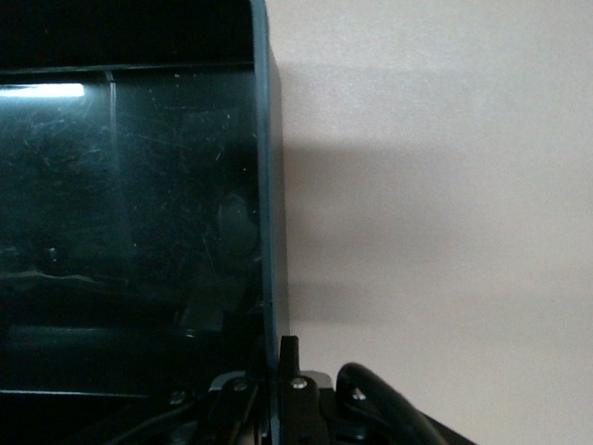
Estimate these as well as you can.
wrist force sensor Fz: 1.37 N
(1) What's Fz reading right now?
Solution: 1.37 N
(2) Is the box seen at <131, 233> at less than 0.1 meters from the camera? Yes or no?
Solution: no
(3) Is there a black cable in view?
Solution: Yes, at the bottom.
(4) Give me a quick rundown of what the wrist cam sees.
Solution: A dark, shiny plastic bin with scuffs and scratches inside fills the left side, with a bright light reflection near its upper left. To the right is a plain pale surface with soft shadows on it. Black gripper parts with screws and a black cable show along the bottom edge.
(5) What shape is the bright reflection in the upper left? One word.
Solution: Rectangular
